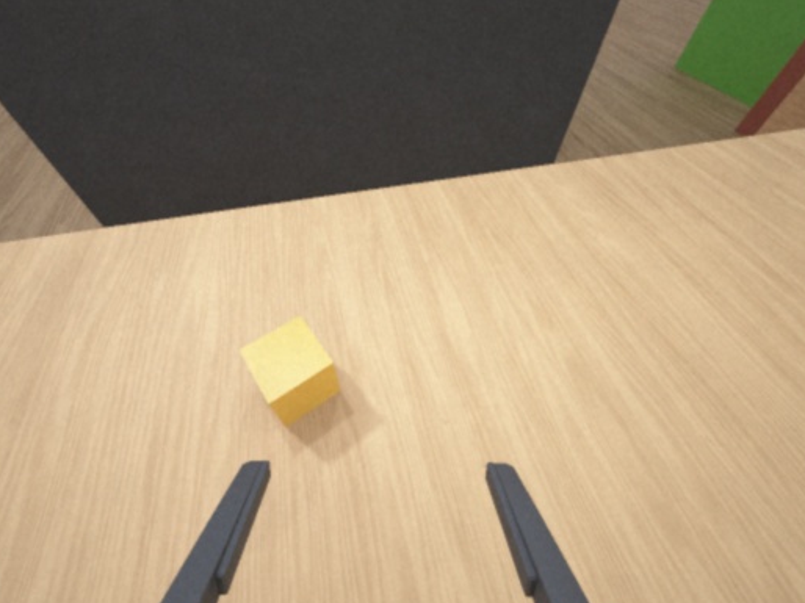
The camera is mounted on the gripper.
> The cube within 100 mm of the fingers' ends?
Yes
> Across and up/down, how far is pixel [461, 299] from where the TCP is pointing, in mm? A rough figure will do.
52 mm right, 2 mm up
> Exercise: find the lateral displacement from the fingertips to pixel [627, 209]. Use mm. A rough figure will do.
199 mm right
> Tell me how much farther the gripper must advance to line up with pixel [627, 209]. Use mm. A rough figure will do.
Roughly 209 mm
> For alignment with pixel [669, 404], what lateral step should the arm take, in mm? A rough figure will do.
152 mm right
